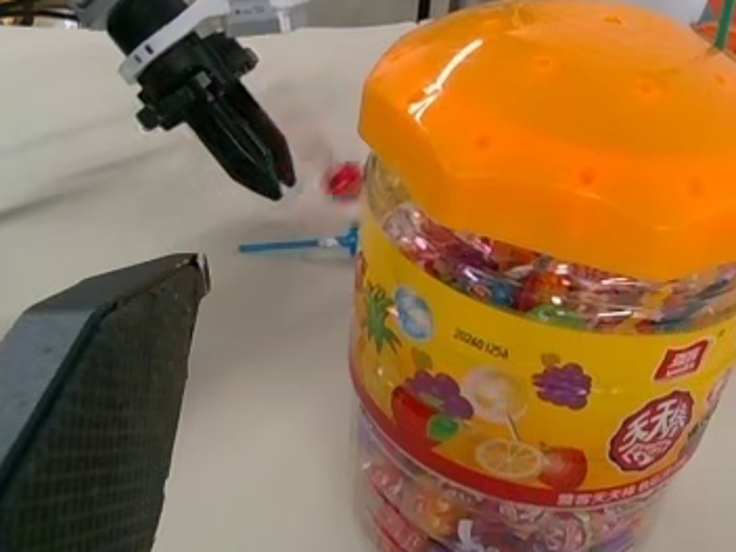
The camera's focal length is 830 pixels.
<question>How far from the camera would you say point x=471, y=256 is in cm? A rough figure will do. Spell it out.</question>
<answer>Twenty-four centimetres</answer>
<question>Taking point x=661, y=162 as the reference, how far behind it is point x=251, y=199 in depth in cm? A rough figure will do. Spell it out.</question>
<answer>Thirty-five centimetres</answer>
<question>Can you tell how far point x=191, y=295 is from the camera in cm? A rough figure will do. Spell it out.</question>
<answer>Ten centimetres</answer>
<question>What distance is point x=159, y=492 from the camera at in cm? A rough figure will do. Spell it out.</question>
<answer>Nine centimetres</answer>
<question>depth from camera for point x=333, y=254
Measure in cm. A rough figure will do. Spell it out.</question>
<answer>Fifty-two centimetres</answer>
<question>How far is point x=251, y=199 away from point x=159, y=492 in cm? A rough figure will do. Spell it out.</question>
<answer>Forty-eight centimetres</answer>
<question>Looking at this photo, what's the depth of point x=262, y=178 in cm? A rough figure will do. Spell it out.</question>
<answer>Fifty centimetres</answer>
